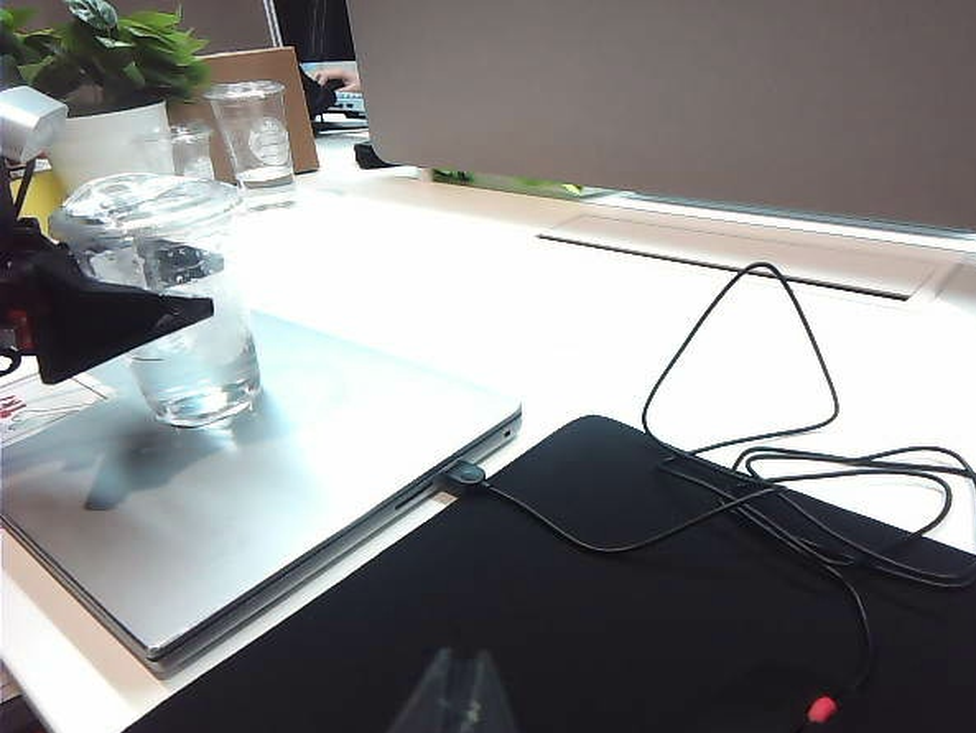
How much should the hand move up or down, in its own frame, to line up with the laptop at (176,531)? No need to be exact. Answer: Shift 16 cm down.
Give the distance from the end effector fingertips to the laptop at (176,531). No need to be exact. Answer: Estimated at 31 cm.
